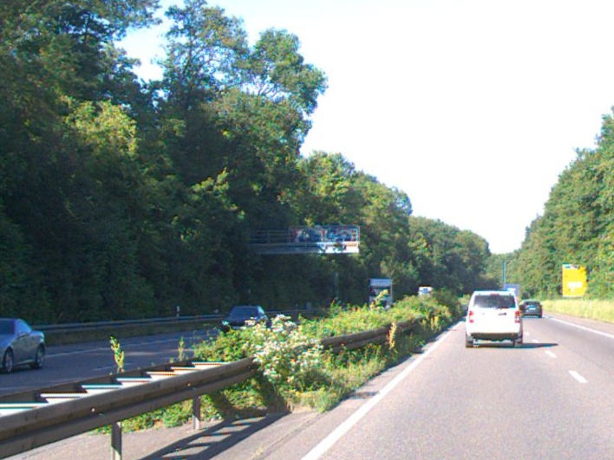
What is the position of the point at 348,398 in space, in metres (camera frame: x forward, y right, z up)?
(21.53, 0.62, -2.45)

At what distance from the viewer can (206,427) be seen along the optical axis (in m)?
18.9

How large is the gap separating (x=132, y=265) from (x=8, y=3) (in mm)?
20057

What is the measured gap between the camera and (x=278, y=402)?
20194 millimetres

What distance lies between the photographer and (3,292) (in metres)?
52.6

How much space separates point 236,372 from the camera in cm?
1950

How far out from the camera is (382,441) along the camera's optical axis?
14930mm

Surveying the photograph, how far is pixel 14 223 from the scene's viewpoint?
2515 inches

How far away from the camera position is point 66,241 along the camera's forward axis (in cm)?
6195

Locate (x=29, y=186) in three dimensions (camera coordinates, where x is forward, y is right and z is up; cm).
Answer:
(6408, -1204, 175)

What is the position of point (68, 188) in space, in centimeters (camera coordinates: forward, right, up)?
(6355, -1030, 169)

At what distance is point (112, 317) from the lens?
70.3 meters

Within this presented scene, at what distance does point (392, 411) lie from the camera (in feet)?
61.1

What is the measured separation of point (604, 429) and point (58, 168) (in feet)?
161
